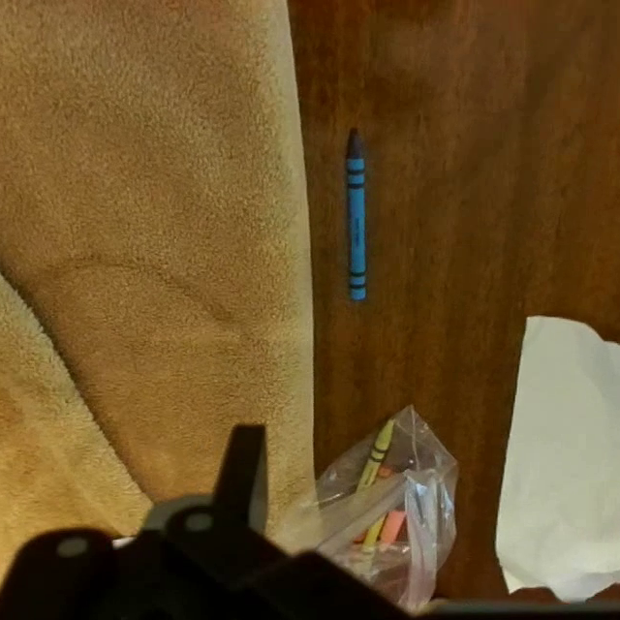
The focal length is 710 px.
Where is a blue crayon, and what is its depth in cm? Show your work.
Location: (356, 225)
Edge pixels: (355, 130), (358, 300)
Span in pixels = sqrt((358 - 355)**2 + (300 - 130)**2) = 170 px
Actual span ~ 8.5 cm
Depth = focal length * actual span / span in pixels = 710 * 8.5 / 170 = 35.5 cm
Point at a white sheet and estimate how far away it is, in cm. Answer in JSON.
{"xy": [584, 465], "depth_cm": 43.1}
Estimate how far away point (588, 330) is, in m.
0.383
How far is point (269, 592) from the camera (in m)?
0.090
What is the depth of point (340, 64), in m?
0.321
